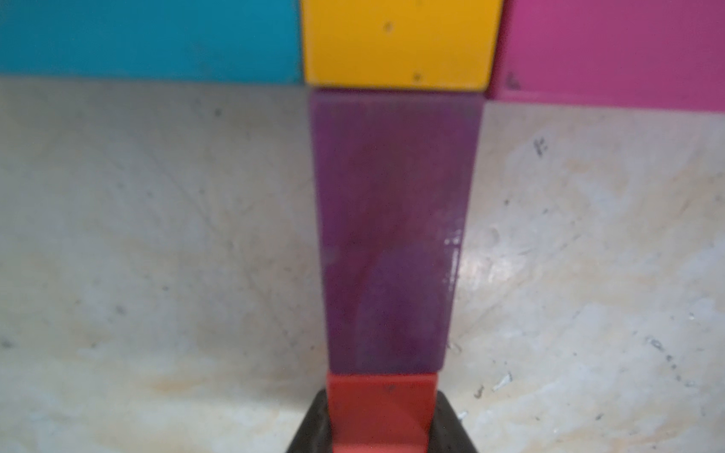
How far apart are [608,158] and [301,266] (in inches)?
2.93

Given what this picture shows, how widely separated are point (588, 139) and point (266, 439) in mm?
125

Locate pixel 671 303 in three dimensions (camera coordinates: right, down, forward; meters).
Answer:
(0.090, 0.021, 0.080)

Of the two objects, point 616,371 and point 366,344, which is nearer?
point 366,344

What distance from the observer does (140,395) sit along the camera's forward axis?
8.8cm

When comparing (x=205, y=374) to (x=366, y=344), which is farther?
(x=205, y=374)

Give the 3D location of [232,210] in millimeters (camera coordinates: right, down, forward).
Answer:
(-29, -3, 65)

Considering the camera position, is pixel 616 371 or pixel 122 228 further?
pixel 616 371

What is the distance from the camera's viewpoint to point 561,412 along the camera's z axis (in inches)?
3.85

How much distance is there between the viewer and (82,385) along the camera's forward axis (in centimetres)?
8.6

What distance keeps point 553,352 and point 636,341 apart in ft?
0.086

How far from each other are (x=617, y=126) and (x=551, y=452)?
11.4 cm

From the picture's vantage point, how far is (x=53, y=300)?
0.073 metres

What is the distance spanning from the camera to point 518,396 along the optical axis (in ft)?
0.306

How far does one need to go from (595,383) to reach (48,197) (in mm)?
158

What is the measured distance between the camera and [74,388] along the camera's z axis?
0.086 metres

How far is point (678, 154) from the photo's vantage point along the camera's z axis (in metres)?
0.063

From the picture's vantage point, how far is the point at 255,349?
82mm

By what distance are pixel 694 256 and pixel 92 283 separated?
15.6 cm

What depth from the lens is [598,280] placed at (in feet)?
0.250

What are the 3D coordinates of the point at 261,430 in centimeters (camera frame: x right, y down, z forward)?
(-3.4, 6.4, 9.6)
